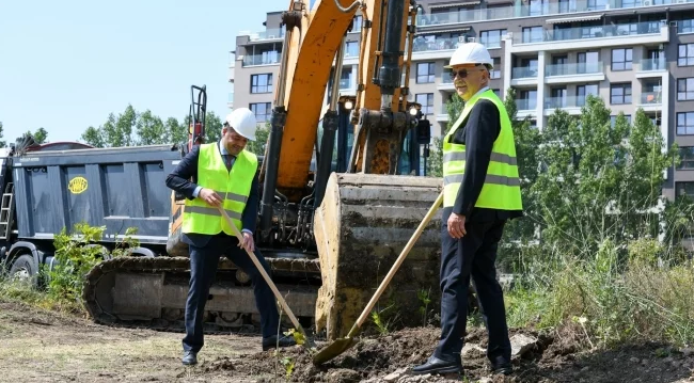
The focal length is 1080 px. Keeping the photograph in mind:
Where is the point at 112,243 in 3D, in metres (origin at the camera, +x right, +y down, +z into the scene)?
(-3.79, 0.85, 17.48)

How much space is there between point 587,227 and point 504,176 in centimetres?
215

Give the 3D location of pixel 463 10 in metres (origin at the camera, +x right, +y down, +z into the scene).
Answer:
(7.93, -12.30, 73.29)

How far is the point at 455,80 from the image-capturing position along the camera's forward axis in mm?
6811

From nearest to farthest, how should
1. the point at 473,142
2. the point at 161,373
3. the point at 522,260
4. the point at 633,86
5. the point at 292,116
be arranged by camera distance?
1. the point at 473,142
2. the point at 161,373
3. the point at 522,260
4. the point at 292,116
5. the point at 633,86

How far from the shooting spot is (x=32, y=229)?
1906 centimetres

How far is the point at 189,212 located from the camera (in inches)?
328

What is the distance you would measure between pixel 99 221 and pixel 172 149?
7.05 feet

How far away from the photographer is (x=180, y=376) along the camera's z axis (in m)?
7.40

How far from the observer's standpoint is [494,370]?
658 cm

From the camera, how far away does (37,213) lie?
19092mm

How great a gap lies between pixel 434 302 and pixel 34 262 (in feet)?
37.2

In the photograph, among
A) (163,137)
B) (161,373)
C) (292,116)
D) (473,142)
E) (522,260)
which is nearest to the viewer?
(473,142)

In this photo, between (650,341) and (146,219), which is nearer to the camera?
(650,341)

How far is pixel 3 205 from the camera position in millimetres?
19732

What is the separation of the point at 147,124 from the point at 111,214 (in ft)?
205

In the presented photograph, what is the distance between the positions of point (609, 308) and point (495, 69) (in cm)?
6360

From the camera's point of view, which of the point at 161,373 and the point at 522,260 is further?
the point at 522,260

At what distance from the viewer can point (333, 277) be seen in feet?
27.8

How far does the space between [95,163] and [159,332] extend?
716 centimetres

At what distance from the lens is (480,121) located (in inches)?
254

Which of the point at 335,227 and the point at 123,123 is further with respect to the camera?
the point at 123,123

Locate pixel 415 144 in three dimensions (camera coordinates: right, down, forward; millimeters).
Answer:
(818, -558, 12851)
